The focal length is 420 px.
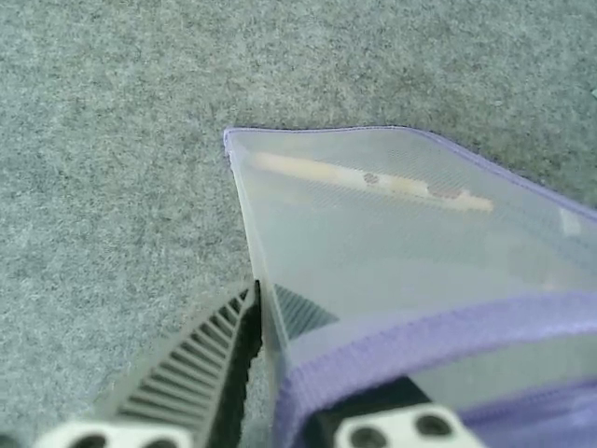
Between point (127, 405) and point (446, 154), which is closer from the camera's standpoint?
point (127, 405)

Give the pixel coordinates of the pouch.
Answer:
(373, 243)

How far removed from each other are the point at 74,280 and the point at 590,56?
0.380 m

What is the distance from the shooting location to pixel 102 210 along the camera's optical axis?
0.258 metres

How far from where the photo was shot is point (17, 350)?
0.249 m

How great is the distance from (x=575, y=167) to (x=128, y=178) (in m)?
0.299

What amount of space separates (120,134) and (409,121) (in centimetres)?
18.6

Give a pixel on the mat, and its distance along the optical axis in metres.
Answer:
[112,141], 0.261 metres

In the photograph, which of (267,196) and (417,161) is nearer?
(267,196)

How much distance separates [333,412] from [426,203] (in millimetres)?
167

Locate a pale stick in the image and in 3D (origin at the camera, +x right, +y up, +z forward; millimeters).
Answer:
(373, 177), at (43, 26, 237)

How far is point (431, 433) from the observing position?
7.1 centimetres

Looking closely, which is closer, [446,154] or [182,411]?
[182,411]

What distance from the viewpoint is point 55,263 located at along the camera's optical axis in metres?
0.254

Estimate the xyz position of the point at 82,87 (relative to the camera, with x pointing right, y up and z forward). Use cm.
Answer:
(-13.2, 8.4, 26.1)

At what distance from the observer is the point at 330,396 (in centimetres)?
7.8

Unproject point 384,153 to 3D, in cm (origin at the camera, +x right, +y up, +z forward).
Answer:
(5.4, 4.3, 25.7)

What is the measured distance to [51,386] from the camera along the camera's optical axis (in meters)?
0.250

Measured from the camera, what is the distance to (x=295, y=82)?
27.6 centimetres

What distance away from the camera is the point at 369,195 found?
22.5 centimetres
